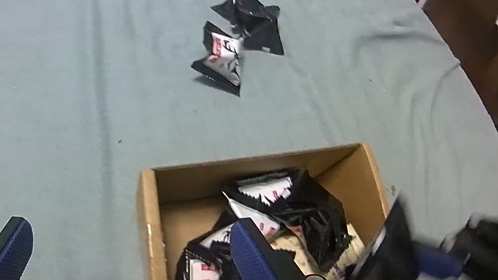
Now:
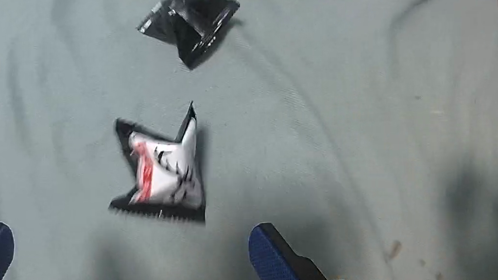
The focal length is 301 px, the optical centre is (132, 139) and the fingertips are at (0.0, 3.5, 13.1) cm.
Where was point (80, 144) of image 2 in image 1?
[169, 43]
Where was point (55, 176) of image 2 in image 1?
[150, 56]
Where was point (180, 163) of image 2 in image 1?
[236, 47]
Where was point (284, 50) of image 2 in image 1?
[290, 35]
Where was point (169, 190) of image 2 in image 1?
[228, 59]
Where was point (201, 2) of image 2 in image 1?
[253, 3]
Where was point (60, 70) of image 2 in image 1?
[160, 9]
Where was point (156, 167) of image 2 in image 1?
[223, 47]
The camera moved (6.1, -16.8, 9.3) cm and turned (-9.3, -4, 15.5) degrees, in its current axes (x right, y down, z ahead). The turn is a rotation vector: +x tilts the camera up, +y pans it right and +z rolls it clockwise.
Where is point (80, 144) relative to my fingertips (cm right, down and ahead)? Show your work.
Match in image 1: (169, 43)
Lens distortion: small
Corrected for the turn = (169, 43) rotated by (9.3, 4, -15.5) degrees = (158, -25)
Shift in y = -25 - 144 = -169 px
Pixels from centre = -25 - 139 = -164 px
Depth = (focal length * move down - pixels from centre * move ahead) / shift = (301 * (-16.8) - (-164) * 9.3) / (-169) = (-5056.8 - (-1525.2)) / (-169) = -3531.6 / (-169) = 20.9 cm
Right of the camera = (x - centre x) * depth / focal length = (80 - 132) * 20.9 / 301 = -3.6 cm
Down from the camera = (y - centre y) * depth / focal length = (144 - 139) * 20.9 / 301 = 0.3 cm
Offset = (right, down, depth) - fingertips = (-3.6, 0.3, 20.9) - (0.0, 3.5, 13.1) = (-3.6, -3.2, 7.8) cm
Would closing now pinch that exact spot? no
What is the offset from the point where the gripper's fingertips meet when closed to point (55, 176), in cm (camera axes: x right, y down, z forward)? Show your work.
Match in image 1: (150, 56)
Lens distortion: small
Corrected for the turn = (150, 56) rotated by (9.3, 4, -15.5) degrees = (141, -4)
Shift in y = -4 - 176 = -180 px
Pixels from centre = -4 - 139 = -143 px
Depth = (focal length * move down - pixels from centre * move ahead) / shift = (301 * (-16.8) - (-143) * 9.3) / (-180) = (-5056.8 - (-1329.9)) / (-180) = -3726.9 / (-180) = 20.7 cm
Right of the camera ~ -5.5 cm
Down from the camera ~ 2.6 cm
Offset = (right, down, depth) - fingertips = (-5.5, 2.6, 20.7) - (0.0, 3.5, 13.1) = (-5.5, -0.9, 7.6) cm
Would closing now pinch that exact spot? no
